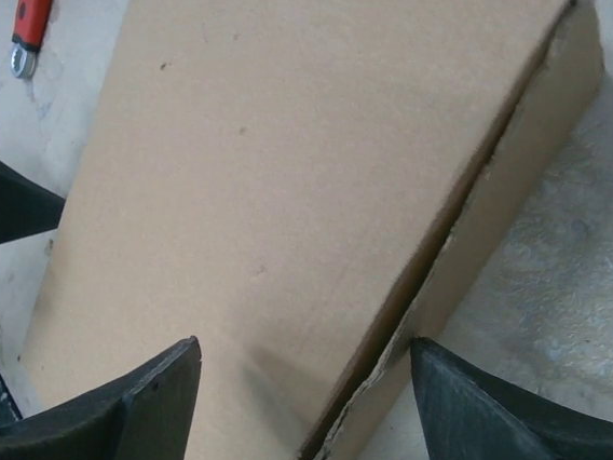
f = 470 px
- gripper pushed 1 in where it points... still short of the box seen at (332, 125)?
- Yep
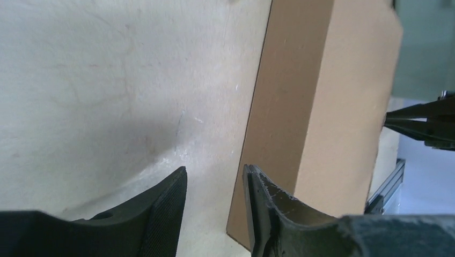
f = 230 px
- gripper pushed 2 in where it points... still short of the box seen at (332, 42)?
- Yep
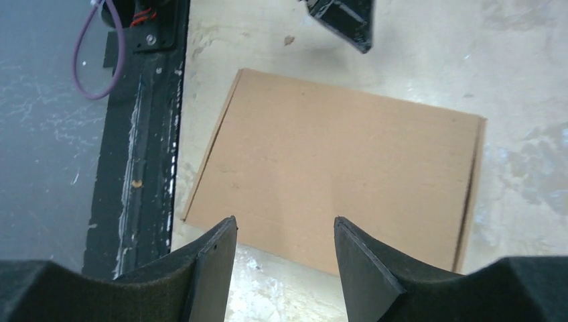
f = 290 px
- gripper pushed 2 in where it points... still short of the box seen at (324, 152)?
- Yep
